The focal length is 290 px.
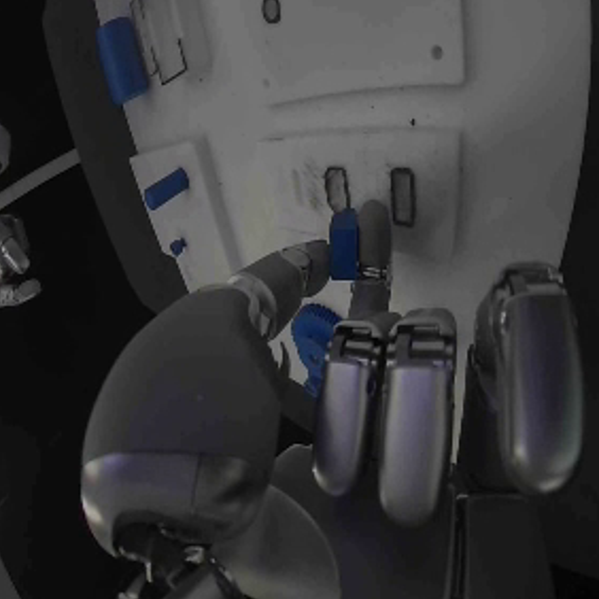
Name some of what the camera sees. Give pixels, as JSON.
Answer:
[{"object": "small blue peg", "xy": [343, 238]}]

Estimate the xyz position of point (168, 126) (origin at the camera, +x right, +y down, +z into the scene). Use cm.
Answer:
(-12.1, -12.6, 23.2)

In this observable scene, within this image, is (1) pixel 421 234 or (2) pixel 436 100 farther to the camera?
(1) pixel 421 234

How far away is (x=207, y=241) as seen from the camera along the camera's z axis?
0.851ft

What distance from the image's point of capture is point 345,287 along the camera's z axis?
7.69 inches

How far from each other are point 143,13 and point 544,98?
0.253 meters

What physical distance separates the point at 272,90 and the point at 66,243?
162.3 centimetres

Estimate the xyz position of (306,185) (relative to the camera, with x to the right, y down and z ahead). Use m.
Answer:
(0.004, -0.052, 0.160)

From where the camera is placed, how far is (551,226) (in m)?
0.093

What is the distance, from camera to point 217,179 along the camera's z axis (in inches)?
8.80

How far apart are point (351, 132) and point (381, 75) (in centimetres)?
2.8

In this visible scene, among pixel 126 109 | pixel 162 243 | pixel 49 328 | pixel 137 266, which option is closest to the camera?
pixel 126 109

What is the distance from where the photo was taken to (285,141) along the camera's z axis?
0.152 meters

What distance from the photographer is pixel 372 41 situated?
98 millimetres

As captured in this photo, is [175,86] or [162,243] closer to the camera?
[175,86]

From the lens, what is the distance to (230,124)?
184mm

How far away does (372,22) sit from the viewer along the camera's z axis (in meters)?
0.093

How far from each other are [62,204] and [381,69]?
1.667 meters
